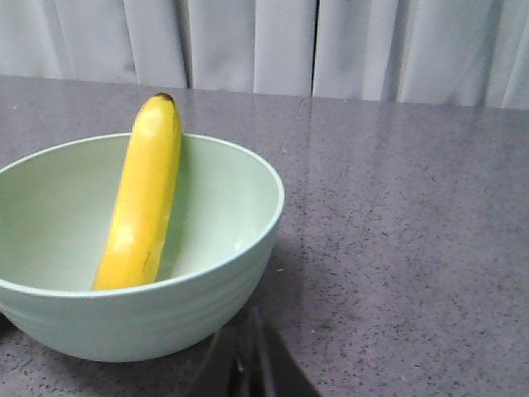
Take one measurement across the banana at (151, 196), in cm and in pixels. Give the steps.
Real span: about 4.0 cm
Edge pixels: (118, 189), (173, 202)
Span in the image = sqrt((173 - 118)^2 + (202 - 189)^2) = 57 px
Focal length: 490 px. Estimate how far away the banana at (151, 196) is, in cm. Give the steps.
Distance from the camera = focal length * real span / span in the image = 490 * 4.0 / 57 = 34.4 cm
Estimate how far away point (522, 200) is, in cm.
49.2
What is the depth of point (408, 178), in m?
0.53
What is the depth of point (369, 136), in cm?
63.1
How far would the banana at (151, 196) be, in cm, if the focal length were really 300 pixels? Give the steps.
Distance from the camera = focal length * real span / span in the image = 300 * 4.0 / 57 = 21.1 cm
